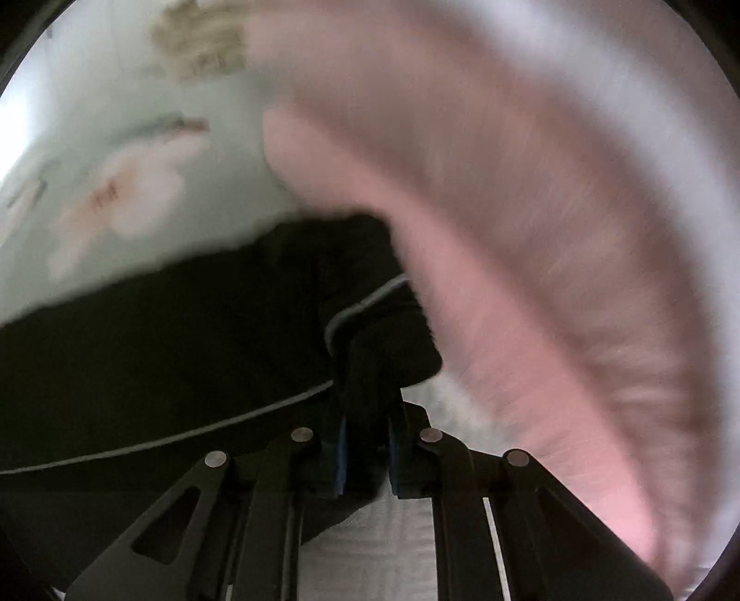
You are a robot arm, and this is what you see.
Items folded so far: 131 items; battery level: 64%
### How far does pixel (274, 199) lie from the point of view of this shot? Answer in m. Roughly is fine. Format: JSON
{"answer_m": 0.21}

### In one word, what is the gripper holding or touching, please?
Fabric

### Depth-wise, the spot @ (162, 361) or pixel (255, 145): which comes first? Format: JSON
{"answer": "spot @ (162, 361)"}

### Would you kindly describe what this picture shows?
A dark two-jawed gripper pinches a piece of black fabric with a thin grey line along it, above a white textured surface, with blurry pink material on the right and a pale green floral surface at the upper left.

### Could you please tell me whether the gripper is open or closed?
Closed, pinching something

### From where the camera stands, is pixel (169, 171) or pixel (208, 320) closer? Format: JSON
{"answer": "pixel (208, 320)"}

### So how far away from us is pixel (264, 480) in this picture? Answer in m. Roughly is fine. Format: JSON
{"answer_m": 0.06}

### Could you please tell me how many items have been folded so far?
131 items

